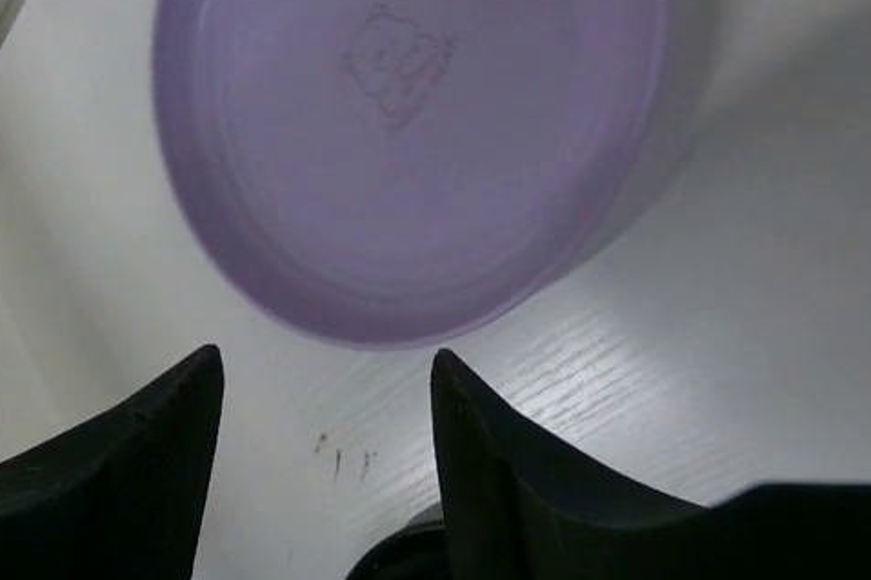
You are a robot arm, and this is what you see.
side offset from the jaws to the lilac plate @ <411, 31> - right by 26 mm
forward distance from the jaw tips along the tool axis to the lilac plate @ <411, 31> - 147 mm
